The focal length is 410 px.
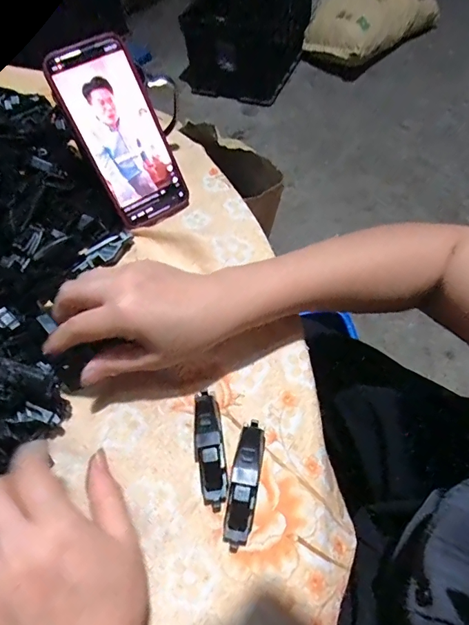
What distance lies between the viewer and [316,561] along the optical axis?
0.27 m

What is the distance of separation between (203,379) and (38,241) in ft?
0.67

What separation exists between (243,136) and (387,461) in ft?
4.61

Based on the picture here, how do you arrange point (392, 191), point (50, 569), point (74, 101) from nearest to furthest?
point (50, 569) → point (74, 101) → point (392, 191)

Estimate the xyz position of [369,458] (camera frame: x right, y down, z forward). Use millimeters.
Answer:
(146, 158, 447)

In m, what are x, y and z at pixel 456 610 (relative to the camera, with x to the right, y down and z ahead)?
(0.134, 0.180, 0.249)

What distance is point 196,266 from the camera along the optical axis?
395mm

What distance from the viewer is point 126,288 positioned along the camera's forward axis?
0.887 ft

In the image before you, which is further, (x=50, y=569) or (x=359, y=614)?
(x=359, y=614)

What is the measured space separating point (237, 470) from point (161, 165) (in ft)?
0.96

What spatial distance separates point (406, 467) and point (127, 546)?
311 millimetres

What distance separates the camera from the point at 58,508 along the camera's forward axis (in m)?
0.22

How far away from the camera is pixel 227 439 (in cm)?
30.9

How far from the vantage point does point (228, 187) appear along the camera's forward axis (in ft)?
1.45

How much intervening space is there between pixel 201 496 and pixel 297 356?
13.1cm

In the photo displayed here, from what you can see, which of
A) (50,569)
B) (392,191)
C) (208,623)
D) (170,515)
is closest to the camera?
(50,569)

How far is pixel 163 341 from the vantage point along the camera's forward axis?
279mm

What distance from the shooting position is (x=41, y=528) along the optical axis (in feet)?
0.69

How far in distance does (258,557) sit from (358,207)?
1.35m

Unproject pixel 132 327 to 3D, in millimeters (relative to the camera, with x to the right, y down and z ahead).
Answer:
(-67, 10, 270)

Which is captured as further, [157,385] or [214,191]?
[214,191]

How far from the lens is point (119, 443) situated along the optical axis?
0.31m

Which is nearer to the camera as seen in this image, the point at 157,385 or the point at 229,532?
the point at 229,532
